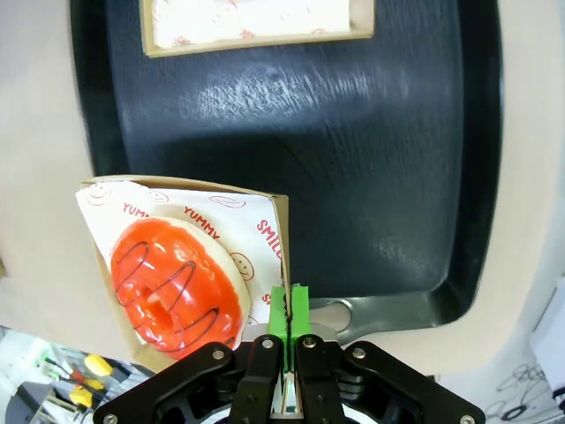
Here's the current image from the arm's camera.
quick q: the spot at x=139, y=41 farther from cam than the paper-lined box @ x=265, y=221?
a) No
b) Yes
b) Yes
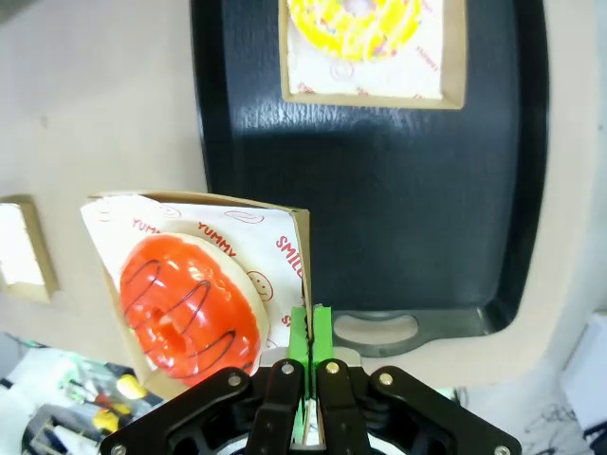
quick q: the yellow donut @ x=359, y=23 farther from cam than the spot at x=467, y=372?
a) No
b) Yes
a) No
